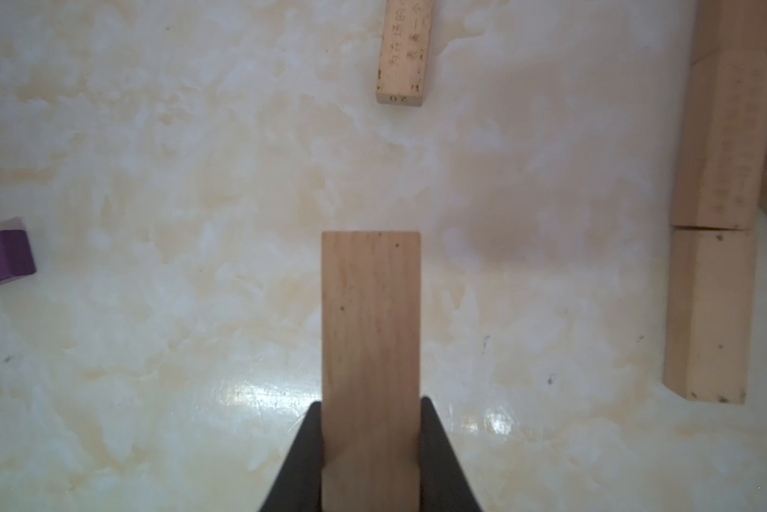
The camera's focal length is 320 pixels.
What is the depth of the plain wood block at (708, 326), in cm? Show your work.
Physical size ≈ 7.5 cm
Endpoints: (704, 401), (714, 230)
Apparent size = √((714 - 704)² + (401 - 230)²) = 171 px
Distance = focal length × physical size / apparent size = 320 × 7.5 / 171 = 14.0 cm
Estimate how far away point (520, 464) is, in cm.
17.6
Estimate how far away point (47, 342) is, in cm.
21.6
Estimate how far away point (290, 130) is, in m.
0.19
